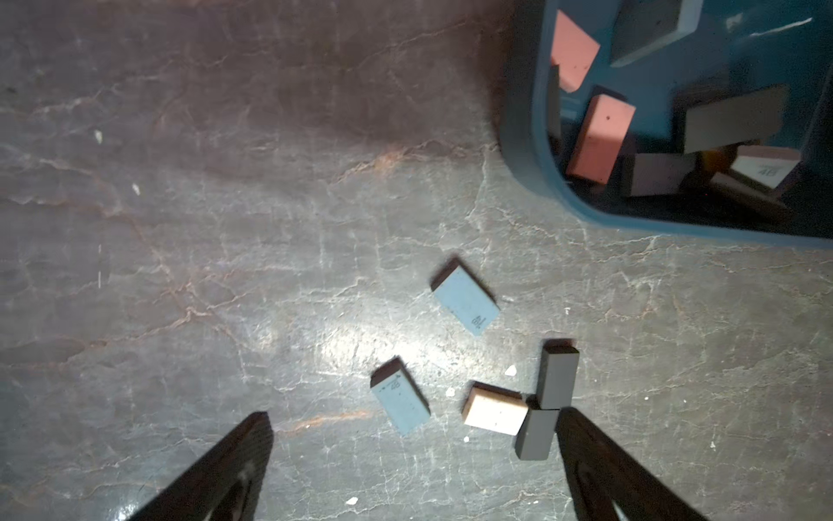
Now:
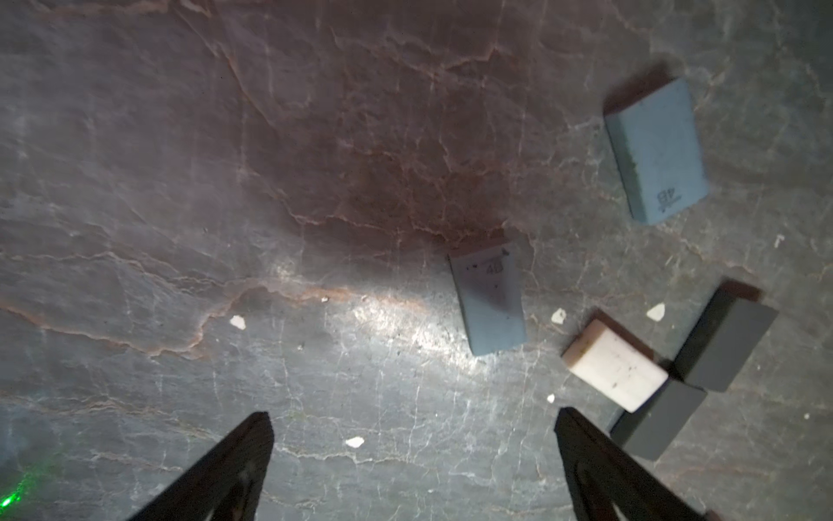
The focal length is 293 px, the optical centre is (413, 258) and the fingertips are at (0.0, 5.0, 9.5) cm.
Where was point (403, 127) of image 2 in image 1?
[323, 329]
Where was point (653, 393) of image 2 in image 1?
[523, 420]
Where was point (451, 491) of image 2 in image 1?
[425, 514]
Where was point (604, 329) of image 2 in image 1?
[476, 394]
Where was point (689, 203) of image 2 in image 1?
[492, 319]
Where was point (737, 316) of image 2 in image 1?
[554, 362]
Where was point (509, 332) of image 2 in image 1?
[418, 414]
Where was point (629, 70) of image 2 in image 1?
[435, 263]
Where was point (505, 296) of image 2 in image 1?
[407, 397]
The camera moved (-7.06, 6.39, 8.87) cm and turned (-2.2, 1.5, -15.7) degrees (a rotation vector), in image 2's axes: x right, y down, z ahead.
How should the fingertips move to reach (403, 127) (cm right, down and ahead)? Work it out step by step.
In image 1: (323, 329)
Lens distortion: small, but non-square pixels can throw off triangulation
Depth by eye ≈ 10.9 cm
Right of the camera ≈ -0.4 cm
Down from the camera ≈ -4.6 cm
Offset = (right, down, depth) − fingertips = (-0.4, -4.6, 10.9) − (0.0, 5.0, 9.5) = (-0.4, -9.6, 1.4) cm
Is that point where the fingertips would close? no
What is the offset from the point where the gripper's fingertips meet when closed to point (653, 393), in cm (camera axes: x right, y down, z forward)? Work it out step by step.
In image 1: (523, 420)
Lens distortion: small
With the camera's turn undone = (523, 420) rotated by (2.2, -1.5, 15.7) degrees = (467, 426)
Shift in x = 467 − 653 = -186 px
Pixels from centre = 467 − 413 = 54 px
Depth = (focal length × move right − pixels from centre × move ahead) ÷ shift = (293 × (-7.06) − 54 × 8.87) ÷ (-186) = (-2068.58 − 478.98) ÷ (-186) = -2547.56 ÷ (-186) = 13.7 cm
Right of the camera ≈ 11.3 cm
Down from the camera ≈ 5.9 cm
Offset = (right, down, depth) − fingertips = (11.3, 5.9, 13.7) − (0.0, 5.0, 9.5) = (11.3, 0.9, 4.2) cm
Is that point where the fingertips would close? no
